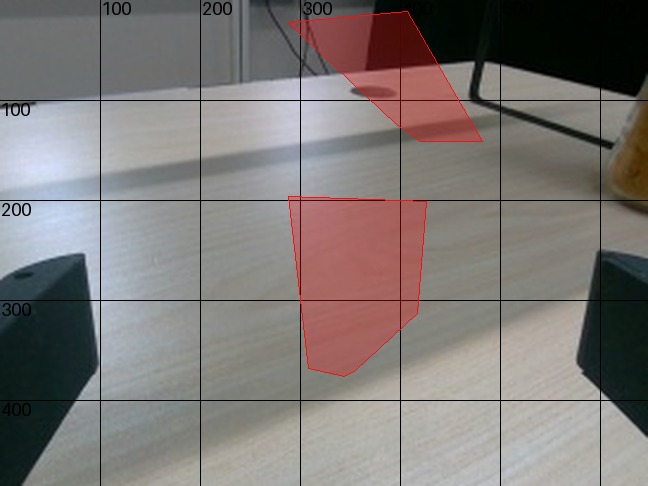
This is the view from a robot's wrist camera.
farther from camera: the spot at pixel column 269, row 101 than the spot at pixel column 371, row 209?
yes
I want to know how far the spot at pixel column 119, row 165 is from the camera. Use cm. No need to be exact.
~33 cm
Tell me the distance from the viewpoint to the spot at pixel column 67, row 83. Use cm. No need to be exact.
~150 cm
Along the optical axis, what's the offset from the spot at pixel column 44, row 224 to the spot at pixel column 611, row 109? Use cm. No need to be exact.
~25 cm
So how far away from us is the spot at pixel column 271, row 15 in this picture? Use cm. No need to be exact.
~169 cm
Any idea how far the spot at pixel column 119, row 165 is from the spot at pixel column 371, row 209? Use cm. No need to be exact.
~17 cm
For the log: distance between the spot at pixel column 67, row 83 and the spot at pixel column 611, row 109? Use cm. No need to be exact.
~148 cm
